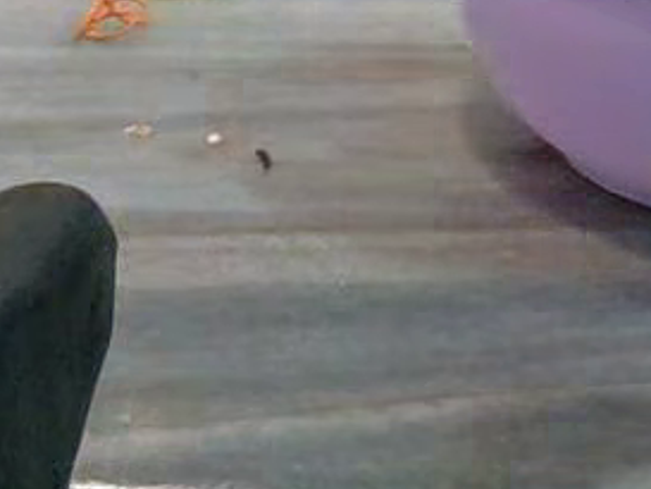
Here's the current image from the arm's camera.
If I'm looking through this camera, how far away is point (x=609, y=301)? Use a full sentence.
In camera coordinates, point (x=609, y=301) has a depth of 19.8cm.

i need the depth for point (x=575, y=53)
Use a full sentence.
Point (x=575, y=53) appears at a camera distance of 20.0cm.

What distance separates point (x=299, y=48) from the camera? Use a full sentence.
Looking through the camera, point (x=299, y=48) is about 31.0cm away.

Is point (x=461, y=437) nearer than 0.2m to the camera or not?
Yes

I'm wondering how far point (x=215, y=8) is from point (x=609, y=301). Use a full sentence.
The straight-line distance between point (x=609, y=301) and point (x=215, y=8) is 19.6cm.

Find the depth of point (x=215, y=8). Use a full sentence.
The depth of point (x=215, y=8) is 33.8cm.

